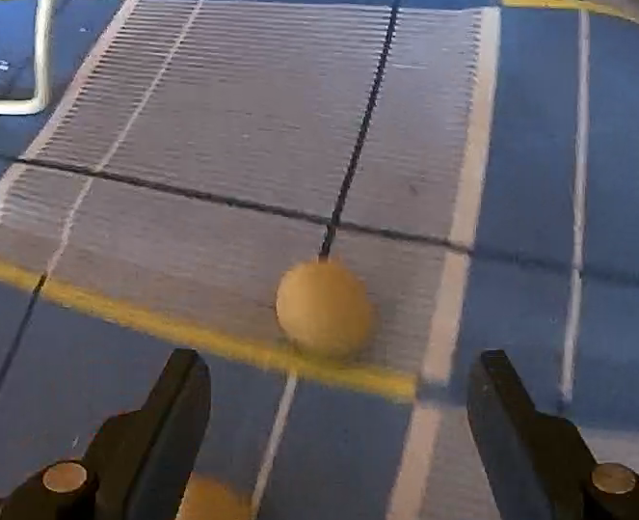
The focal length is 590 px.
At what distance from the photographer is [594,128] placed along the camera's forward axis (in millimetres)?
190

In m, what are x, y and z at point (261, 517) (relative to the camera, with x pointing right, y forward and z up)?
(-0.016, 0.153, -0.071)

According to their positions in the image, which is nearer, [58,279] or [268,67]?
[58,279]

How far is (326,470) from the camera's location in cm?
15.8

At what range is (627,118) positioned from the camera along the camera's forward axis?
18.5cm

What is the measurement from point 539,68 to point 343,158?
0.268 feet

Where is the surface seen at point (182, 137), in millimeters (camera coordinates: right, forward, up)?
(-52, 218, 46)

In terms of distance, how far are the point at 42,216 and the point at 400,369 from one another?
142 mm

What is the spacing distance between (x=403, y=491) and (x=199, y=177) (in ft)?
0.414

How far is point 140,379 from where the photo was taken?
17.5 cm

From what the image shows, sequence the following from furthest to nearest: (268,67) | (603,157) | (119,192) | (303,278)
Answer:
(268,67)
(119,192)
(603,157)
(303,278)

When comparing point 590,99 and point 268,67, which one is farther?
point 268,67

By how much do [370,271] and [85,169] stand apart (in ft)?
0.387

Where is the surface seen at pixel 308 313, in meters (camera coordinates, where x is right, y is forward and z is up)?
(-0.003, 0.163, -0.015)

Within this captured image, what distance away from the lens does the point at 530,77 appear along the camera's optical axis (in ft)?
0.665

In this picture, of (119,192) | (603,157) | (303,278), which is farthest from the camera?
(119,192)

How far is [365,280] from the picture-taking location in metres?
0.182

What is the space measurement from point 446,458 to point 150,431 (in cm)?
9.5

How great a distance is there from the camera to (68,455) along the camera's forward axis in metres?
0.165

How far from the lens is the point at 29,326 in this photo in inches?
7.36

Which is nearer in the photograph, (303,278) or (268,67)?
(303,278)

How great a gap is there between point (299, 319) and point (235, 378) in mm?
28

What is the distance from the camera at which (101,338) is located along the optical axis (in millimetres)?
183
